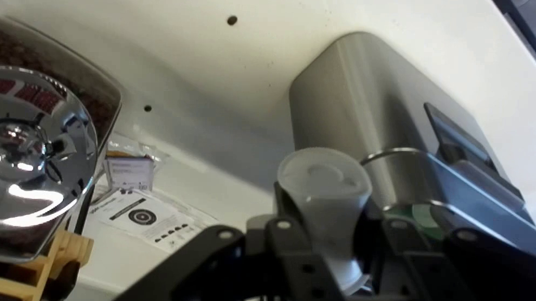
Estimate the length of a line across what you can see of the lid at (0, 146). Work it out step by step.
Real size: about 12.3 cm
Edges: (0, 66), (0, 229)
Size in pixels = 229 - 66 = 163 px
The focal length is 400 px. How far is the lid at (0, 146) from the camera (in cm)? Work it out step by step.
Depth = focal length * real size / size in pixels = 400 * 12.3 / 163 = 30.2 cm
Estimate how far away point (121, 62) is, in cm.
42.4
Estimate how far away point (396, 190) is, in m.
0.267
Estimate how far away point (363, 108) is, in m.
0.329
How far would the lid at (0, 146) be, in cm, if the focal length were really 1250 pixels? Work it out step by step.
Depth = focal length * real size / size in pixels = 1250 * 12.3 / 163 = 94.3 cm
